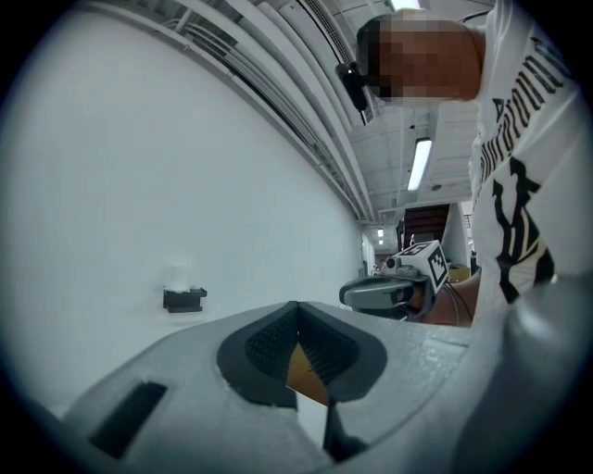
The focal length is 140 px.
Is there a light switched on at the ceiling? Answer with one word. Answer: Yes
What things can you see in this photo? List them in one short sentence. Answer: I can see a person, a grey gripper with black jaws, a handheld device with a black-and-white marker, a wall with a small black holder, and ceiling pipes and lights.
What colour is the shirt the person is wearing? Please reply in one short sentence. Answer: The shirt is white with black printing on it.
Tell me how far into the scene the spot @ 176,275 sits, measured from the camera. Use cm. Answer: 48.5 cm
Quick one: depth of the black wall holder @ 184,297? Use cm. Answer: 46.3 cm
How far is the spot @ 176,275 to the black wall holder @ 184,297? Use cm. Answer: 10.5 cm
